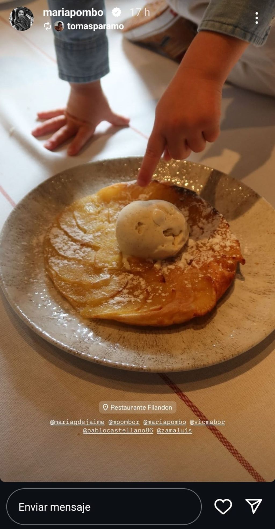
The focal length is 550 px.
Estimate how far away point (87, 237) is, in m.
0.525
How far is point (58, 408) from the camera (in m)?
0.432
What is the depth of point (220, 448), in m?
0.416
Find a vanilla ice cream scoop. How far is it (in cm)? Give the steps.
Position in the image: (151, 229)
Edges: (116, 228), (188, 230)
Size in pixels = sqrt((188 - 116)^2 + (230 - 228)^2) = 72 px
Real size: about 6.6 cm
Distance from the camera = focal length * real size / size in pixels = 550 * 6.6 / 72 = 50.4 cm
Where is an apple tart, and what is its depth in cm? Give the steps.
Position in the image: (137, 277)
Edges: (44, 252), (243, 263)
Size in pixels = sqrt((243 - 44)^2 + (263 - 252)^2) = 199 px
Real size: about 18.0 cm
Distance from the camera = focal length * real size / size in pixels = 550 * 18.0 / 199 = 49.7 cm
